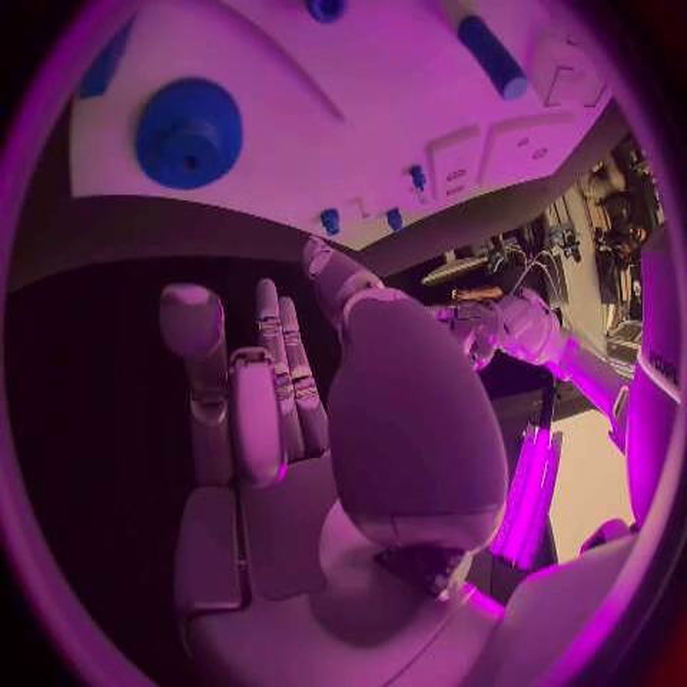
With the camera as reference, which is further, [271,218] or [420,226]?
[420,226]

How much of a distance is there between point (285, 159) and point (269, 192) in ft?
0.119

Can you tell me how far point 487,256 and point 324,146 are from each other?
1687 mm

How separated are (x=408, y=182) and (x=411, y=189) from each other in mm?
18

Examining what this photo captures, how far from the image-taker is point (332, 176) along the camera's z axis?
15.4 centimetres

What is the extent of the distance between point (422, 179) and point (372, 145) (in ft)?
0.235

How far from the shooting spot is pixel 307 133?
0.102 metres

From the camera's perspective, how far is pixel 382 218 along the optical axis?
0.265m

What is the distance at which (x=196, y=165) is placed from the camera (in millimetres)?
69

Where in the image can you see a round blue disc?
(189,132)

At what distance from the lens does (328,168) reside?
142 mm

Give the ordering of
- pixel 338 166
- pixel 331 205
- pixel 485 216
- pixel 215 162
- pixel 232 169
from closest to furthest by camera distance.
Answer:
pixel 215 162
pixel 232 169
pixel 338 166
pixel 331 205
pixel 485 216

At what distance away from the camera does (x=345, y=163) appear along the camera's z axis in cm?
14.2

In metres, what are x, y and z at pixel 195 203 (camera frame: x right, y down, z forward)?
(-0.123, -0.096, 0.123)

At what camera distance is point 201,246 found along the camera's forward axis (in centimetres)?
18.8

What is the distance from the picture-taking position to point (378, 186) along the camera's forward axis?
18.6cm

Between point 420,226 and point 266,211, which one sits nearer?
point 266,211

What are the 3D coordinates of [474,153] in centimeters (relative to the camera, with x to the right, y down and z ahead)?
(14.0, -15.5, 13.2)
